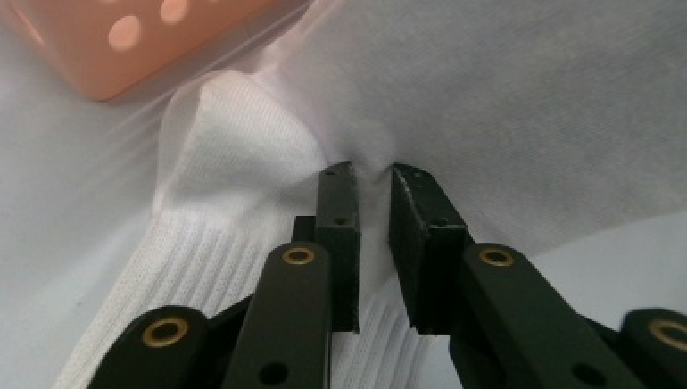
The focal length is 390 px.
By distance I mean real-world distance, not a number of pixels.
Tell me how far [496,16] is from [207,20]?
0.08 metres

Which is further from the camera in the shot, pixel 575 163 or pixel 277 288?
pixel 575 163

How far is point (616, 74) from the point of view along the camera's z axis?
73 millimetres

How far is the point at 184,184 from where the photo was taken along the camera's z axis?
0.09 metres

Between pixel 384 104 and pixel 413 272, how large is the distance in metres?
0.04

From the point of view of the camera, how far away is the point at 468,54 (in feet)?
0.26

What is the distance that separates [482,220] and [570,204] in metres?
0.02

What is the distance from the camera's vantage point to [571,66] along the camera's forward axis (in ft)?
0.25

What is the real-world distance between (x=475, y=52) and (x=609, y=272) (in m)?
0.10

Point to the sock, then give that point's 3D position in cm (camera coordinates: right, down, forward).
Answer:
[225,247], at (-2.6, 1.2, 8.6)

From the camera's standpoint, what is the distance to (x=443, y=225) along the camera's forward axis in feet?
0.24

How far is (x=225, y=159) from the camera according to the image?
0.278 ft

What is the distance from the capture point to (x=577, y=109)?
0.08m

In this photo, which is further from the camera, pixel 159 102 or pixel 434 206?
pixel 159 102

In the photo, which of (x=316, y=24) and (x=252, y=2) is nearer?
(x=316, y=24)

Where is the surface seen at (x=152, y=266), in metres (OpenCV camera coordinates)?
(-0.041, 0.015, 0.081)

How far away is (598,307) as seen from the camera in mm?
122

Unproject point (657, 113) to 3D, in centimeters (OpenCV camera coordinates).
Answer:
(6.0, -1.5, 7.4)
